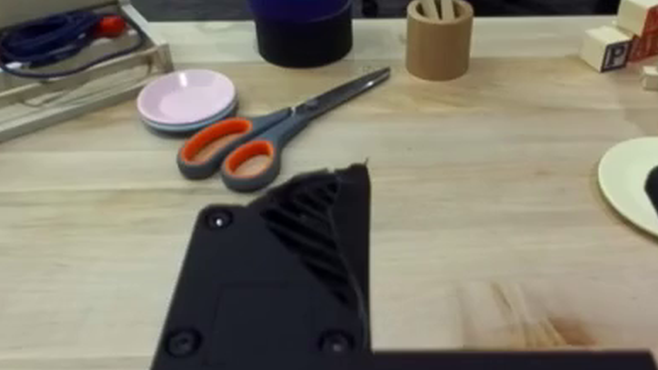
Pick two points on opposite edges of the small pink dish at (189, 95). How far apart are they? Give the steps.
Actual size ≈ 7.9 cm
Opposite edges: (138, 96), (233, 96)
Size in the image = 233 − 138 = 95 px
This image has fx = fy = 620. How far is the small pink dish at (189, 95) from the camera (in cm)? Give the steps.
Depth = focal length × actual size / size in the image = 620 × 7.9 / 95 = 51.6 cm
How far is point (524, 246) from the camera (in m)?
0.40
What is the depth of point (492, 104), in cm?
52.9
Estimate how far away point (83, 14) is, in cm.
55.2
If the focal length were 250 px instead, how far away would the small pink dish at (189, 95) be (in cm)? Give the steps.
Depth = focal length × actual size / size in the image = 250 × 7.9 / 95 = 20.8 cm
